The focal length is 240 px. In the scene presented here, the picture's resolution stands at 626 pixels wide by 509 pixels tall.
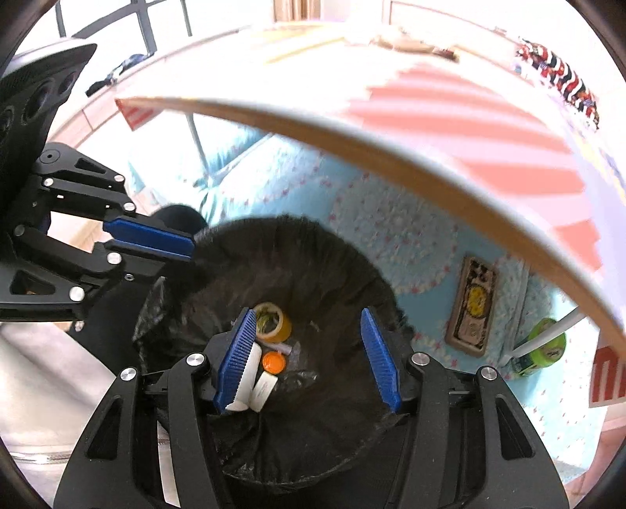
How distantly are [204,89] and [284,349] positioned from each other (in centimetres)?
31.0

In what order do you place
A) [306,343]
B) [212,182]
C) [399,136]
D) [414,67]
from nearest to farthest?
[399,136] → [414,67] → [306,343] → [212,182]

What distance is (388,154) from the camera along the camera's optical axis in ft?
0.293

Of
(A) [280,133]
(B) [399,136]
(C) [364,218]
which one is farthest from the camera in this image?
(C) [364,218]

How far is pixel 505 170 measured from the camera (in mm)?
85

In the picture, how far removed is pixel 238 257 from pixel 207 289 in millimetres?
55

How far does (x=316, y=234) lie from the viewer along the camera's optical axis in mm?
201

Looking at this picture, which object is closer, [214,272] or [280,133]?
[280,133]

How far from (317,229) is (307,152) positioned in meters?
0.337

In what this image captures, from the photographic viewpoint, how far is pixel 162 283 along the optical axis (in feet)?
0.628

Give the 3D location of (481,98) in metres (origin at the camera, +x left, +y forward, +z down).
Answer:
(-0.141, 0.129, -0.130)

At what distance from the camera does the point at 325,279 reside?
0.236 m

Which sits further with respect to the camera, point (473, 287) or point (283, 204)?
point (283, 204)

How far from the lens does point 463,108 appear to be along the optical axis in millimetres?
116

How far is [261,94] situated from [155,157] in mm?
648

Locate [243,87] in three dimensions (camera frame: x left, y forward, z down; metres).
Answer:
(0.050, 0.138, -0.122)

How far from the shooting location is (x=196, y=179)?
0.496m

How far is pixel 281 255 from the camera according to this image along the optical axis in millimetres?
245

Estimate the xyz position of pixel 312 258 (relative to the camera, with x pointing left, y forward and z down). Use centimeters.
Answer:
(0.0, 22.8, 0.3)

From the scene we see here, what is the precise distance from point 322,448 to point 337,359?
0.370ft

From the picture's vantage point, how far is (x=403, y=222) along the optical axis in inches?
14.68

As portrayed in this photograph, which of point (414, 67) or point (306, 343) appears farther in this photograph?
point (306, 343)
